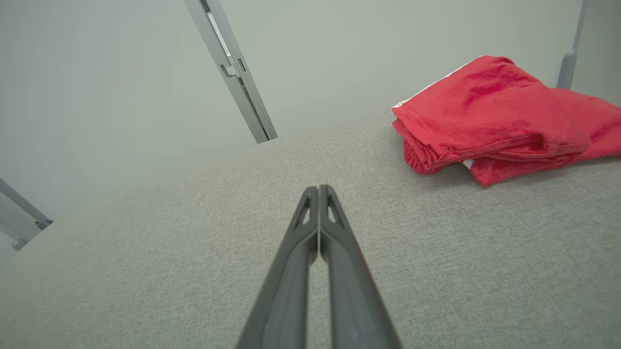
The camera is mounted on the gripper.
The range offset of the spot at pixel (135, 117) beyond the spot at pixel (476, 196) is 52.9 cm.
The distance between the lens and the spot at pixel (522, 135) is 19.6 cm.
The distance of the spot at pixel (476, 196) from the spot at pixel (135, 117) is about 90.7 cm.
